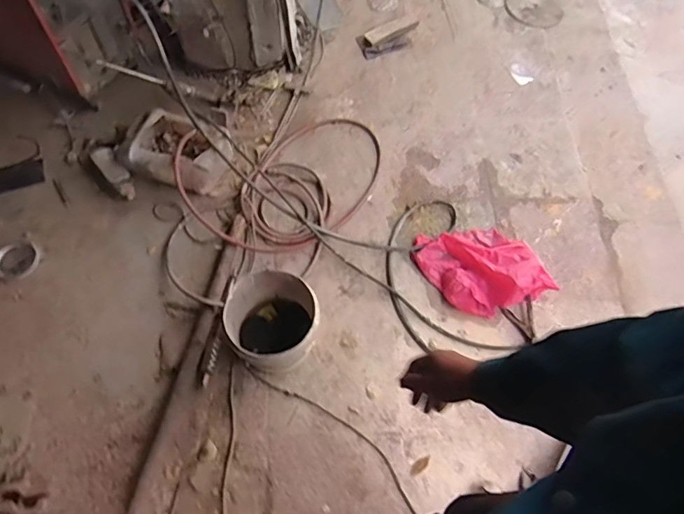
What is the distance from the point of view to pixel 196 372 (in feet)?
4.809

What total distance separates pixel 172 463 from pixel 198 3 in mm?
1510

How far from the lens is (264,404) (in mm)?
1453

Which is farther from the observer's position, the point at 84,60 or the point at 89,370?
the point at 84,60

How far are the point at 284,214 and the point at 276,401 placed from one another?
61.2cm

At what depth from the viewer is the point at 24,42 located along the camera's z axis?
1668mm

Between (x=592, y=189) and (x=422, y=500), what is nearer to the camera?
(x=422, y=500)

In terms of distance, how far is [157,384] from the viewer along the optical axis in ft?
4.802

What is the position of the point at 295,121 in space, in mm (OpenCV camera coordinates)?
(-178, -519, 1872)

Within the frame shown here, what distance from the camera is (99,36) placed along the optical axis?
1741 millimetres

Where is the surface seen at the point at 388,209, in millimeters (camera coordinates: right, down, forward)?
(165, -168, 1735)

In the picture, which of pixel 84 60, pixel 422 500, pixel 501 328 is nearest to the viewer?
pixel 422 500

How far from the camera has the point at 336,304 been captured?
1585mm

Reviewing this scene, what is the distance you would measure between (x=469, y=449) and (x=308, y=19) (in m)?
1.803

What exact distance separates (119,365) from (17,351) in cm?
32.4

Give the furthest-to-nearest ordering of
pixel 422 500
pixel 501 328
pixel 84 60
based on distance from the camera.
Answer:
pixel 84 60 → pixel 501 328 → pixel 422 500

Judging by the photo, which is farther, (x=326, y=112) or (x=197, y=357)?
(x=326, y=112)

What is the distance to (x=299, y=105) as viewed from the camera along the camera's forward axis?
1.899m

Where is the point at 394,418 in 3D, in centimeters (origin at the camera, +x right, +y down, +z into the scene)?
(15.7, 47.8, 144.8)

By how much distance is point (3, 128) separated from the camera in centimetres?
185.1

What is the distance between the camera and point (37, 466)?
1364 millimetres

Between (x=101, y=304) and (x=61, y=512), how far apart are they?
23.41 inches

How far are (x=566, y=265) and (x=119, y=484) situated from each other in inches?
60.64
